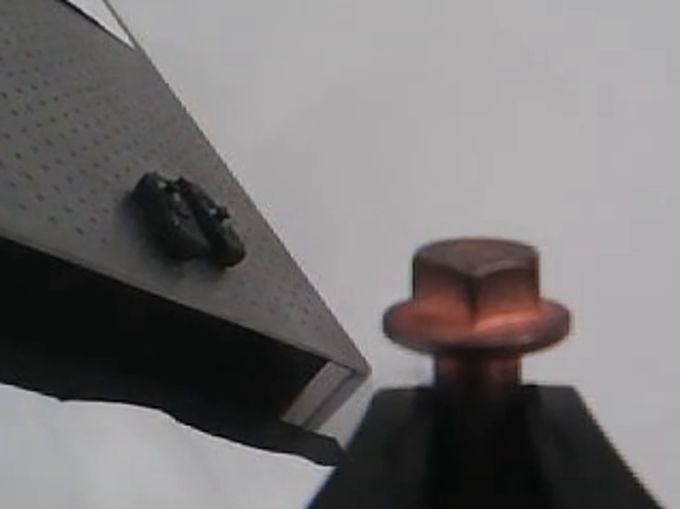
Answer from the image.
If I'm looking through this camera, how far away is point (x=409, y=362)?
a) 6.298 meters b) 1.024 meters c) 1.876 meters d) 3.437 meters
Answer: b) 1.024 meters
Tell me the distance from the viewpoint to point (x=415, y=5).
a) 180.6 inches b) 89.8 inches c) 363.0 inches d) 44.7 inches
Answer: d) 44.7 inches
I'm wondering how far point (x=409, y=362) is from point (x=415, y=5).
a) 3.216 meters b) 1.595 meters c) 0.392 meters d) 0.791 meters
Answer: c) 0.392 meters
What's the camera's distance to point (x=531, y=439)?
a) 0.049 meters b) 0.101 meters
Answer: b) 0.101 meters
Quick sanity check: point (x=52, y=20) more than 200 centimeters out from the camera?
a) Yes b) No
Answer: b) No
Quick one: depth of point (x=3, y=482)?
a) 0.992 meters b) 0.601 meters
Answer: b) 0.601 meters
